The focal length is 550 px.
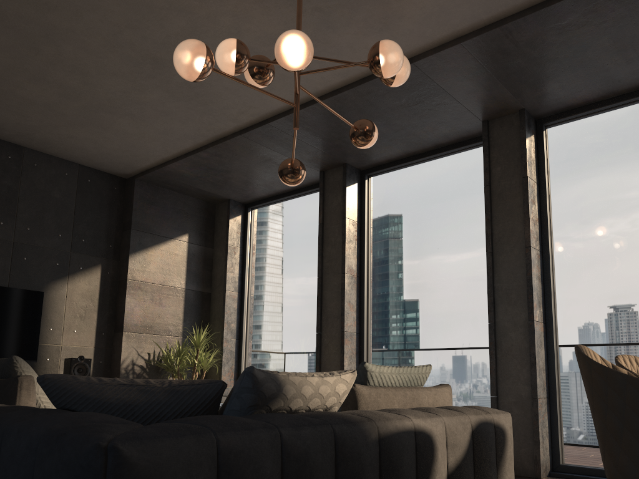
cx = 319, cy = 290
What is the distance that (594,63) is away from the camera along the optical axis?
3997mm

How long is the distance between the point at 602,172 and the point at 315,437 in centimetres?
399

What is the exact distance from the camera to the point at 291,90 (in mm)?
4542

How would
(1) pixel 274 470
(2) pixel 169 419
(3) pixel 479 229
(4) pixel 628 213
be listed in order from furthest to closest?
(3) pixel 479 229 > (4) pixel 628 213 > (2) pixel 169 419 > (1) pixel 274 470

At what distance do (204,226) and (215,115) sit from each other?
240 centimetres

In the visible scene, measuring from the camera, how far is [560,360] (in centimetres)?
447

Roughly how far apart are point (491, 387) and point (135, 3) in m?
3.81

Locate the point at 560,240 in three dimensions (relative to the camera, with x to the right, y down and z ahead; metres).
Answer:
(2.01, -0.41, 4.60)

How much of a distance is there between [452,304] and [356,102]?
6.63 ft

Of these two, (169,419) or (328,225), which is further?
(328,225)

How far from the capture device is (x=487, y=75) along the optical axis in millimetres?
4179

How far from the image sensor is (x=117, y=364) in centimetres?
617

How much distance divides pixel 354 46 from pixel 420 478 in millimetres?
3160

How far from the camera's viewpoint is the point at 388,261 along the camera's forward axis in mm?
5718

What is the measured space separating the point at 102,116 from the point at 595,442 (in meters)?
5.02

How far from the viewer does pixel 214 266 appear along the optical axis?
719 cm

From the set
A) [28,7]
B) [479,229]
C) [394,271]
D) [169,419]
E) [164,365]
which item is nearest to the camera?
[169,419]

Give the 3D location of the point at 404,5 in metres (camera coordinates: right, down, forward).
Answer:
(0.54, -1.80, 3.49)

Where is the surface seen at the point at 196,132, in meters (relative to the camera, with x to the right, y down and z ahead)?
(-1.20, -1.53, 5.35)

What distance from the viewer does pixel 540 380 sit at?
14.2 ft

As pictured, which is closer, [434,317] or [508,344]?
[508,344]

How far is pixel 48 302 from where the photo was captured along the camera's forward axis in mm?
5791

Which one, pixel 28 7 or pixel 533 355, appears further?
pixel 533 355
